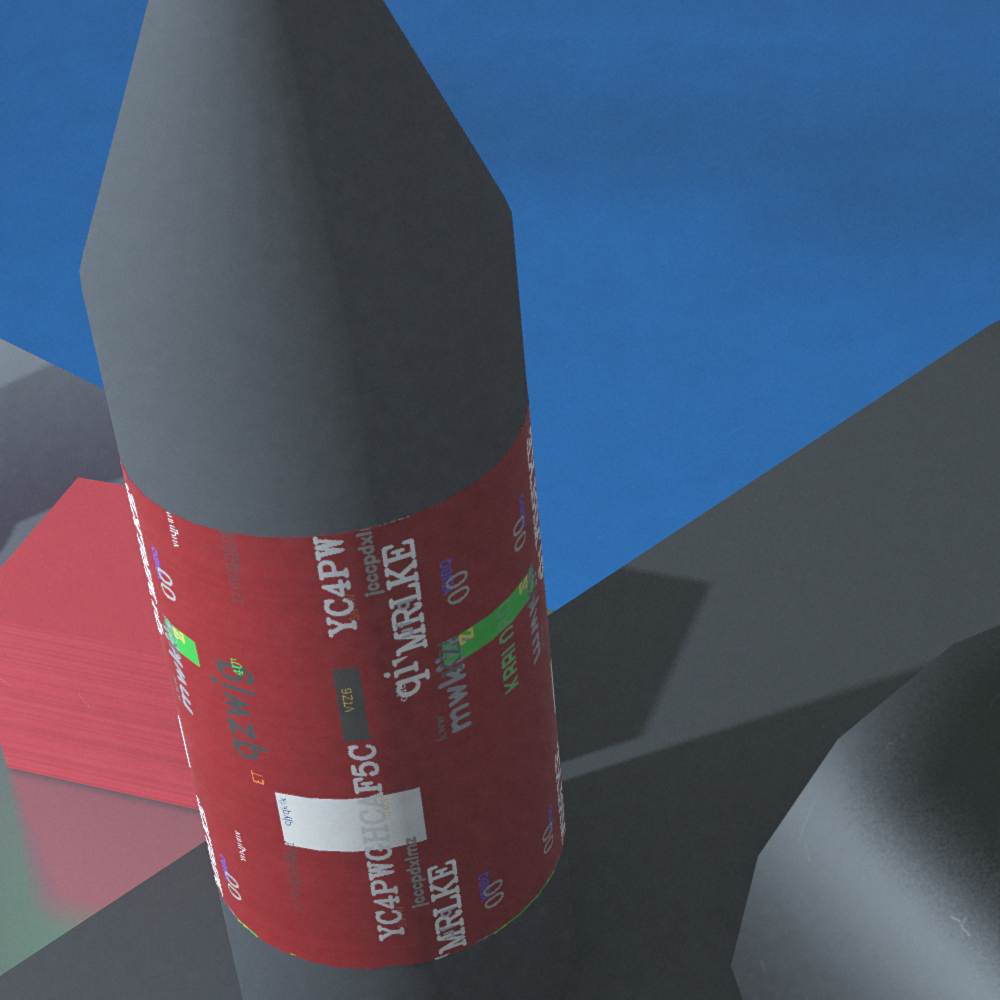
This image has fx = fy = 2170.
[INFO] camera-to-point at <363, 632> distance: 38 cm
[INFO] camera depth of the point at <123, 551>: 54 cm
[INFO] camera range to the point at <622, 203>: 206 cm
